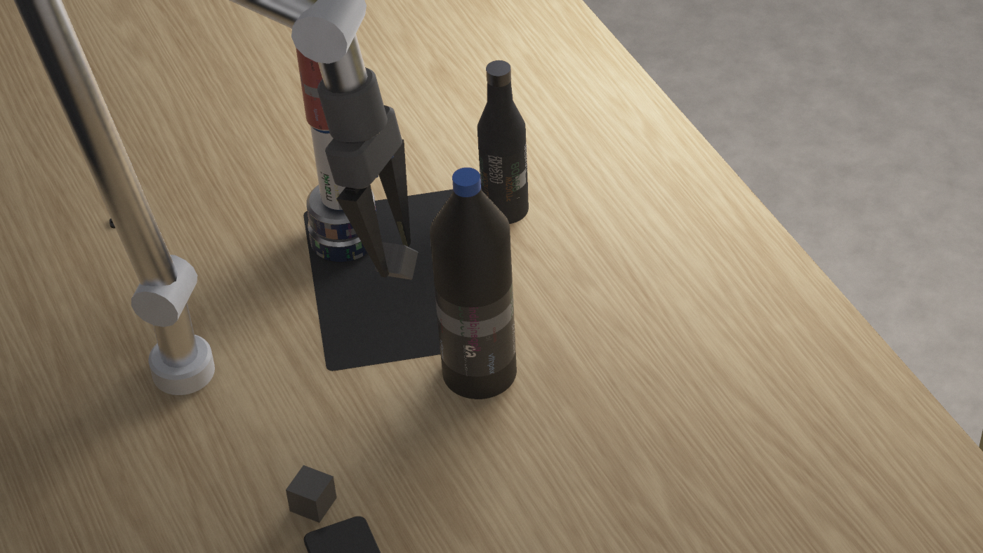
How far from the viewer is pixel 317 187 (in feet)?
7.852

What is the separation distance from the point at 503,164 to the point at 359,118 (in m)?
0.493

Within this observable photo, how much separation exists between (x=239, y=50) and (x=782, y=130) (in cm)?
158.5

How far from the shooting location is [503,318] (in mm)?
2153

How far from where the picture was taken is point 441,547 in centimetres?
208.2

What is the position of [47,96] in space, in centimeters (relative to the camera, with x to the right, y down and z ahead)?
(-61.6, -25.0, 265.2)

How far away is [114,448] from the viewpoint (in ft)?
7.217

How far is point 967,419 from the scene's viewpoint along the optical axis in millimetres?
3403

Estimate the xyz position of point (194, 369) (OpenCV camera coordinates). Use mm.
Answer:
(-347, 109, 2233)

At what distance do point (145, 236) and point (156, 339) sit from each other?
6.81 inches

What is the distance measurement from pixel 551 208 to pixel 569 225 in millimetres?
40

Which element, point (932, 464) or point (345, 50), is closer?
point (345, 50)

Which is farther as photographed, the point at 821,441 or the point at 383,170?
the point at 821,441

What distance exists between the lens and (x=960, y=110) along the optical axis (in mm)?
3988

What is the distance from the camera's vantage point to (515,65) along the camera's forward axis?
2.657m

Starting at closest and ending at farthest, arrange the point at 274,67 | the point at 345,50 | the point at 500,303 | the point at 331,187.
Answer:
the point at 345,50 → the point at 500,303 → the point at 331,187 → the point at 274,67

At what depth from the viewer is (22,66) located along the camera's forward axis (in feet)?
8.862
